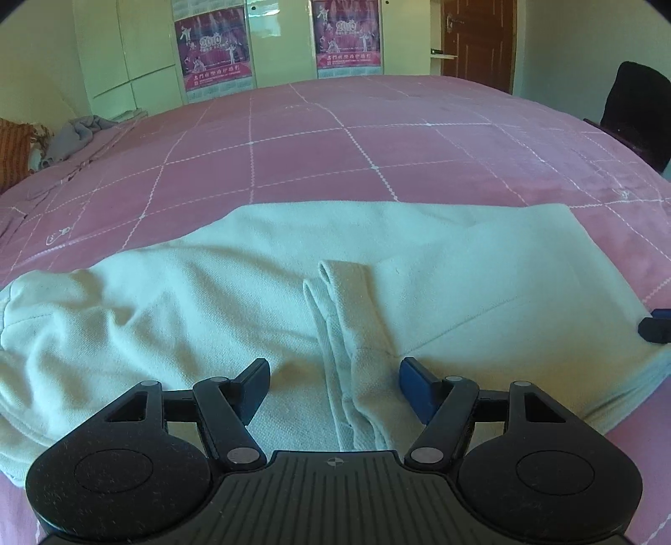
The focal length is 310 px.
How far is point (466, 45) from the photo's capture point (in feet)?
5.971

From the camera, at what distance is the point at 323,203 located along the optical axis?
0.883 feet

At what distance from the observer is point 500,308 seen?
0.178 m

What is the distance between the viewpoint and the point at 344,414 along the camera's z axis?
0.470 ft

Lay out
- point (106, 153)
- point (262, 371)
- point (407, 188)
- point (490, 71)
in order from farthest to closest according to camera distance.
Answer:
point (490, 71) > point (106, 153) > point (407, 188) > point (262, 371)

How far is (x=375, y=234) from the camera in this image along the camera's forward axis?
0.803 feet

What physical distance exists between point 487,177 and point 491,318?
251 mm

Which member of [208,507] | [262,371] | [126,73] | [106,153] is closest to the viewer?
[208,507]

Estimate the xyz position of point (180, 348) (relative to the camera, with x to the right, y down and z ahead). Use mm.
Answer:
(-99, 37, 179)

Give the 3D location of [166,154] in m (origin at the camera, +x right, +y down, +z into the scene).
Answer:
(-0.312, -0.250, 0.475)

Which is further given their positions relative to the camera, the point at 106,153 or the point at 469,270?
the point at 106,153

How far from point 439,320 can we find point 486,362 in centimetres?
4.2

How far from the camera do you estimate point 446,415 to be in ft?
0.258

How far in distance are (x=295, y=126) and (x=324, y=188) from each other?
0.788 feet

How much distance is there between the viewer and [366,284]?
0.646 feet

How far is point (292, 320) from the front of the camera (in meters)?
0.192

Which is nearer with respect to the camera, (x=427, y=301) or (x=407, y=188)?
(x=427, y=301)

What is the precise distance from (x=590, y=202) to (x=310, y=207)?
0.365 m

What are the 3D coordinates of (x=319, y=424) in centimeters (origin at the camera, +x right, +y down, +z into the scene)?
(-0.8, 6.6, 14.5)

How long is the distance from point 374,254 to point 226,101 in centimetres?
96.9

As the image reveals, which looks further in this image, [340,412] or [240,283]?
[240,283]

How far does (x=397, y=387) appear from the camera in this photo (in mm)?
142

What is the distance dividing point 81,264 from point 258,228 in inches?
9.28
